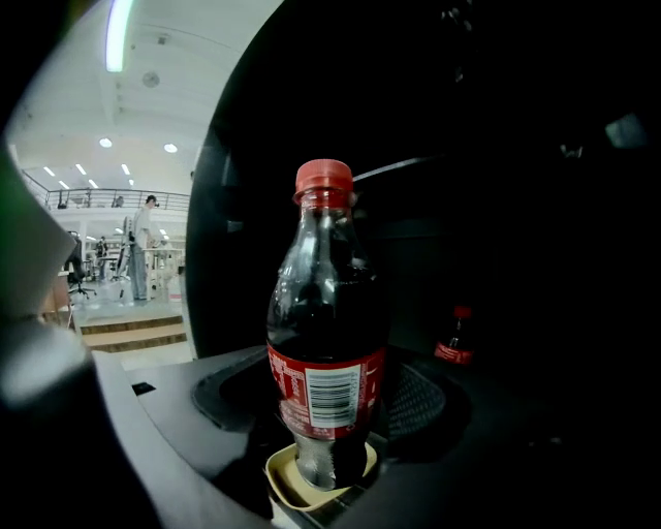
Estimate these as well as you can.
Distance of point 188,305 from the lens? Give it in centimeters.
Approximately 14.6cm

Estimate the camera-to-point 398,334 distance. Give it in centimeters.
Approximately 29.7cm

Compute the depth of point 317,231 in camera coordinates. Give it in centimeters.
Approximately 6.2cm

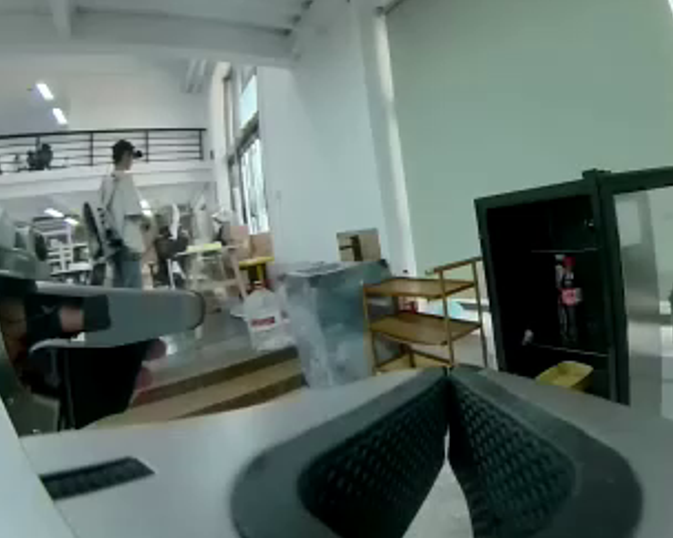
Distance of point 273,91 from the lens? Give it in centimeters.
Approximately 346.9cm

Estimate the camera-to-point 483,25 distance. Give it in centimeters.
Approximately 133.4cm

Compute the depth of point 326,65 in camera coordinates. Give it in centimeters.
Approximately 242.9cm

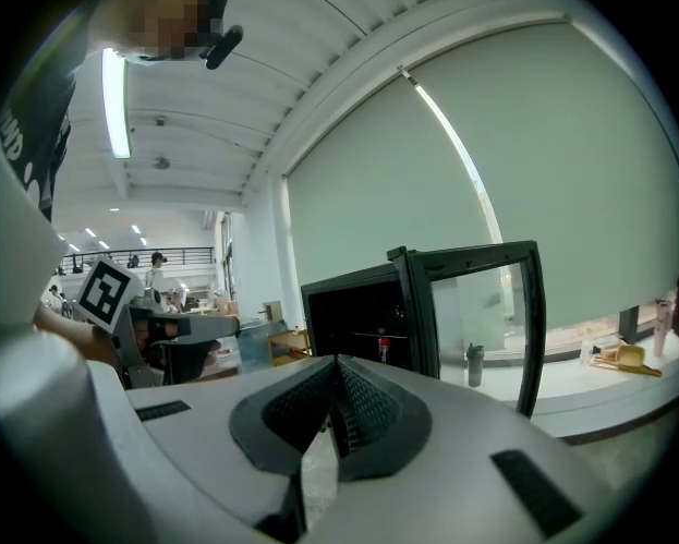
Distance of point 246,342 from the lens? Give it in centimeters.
Approximately 131.7cm

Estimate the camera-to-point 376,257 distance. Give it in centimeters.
Approximately 114.5cm

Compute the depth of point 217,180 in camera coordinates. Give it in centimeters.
Approximately 199.4cm

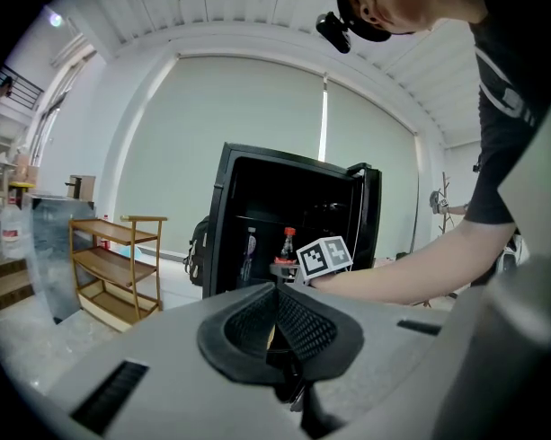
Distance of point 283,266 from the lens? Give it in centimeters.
Approximately 32.0cm

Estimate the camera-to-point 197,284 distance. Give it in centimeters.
Approximately 73.6cm

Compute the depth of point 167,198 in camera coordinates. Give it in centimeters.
Approximately 89.3cm

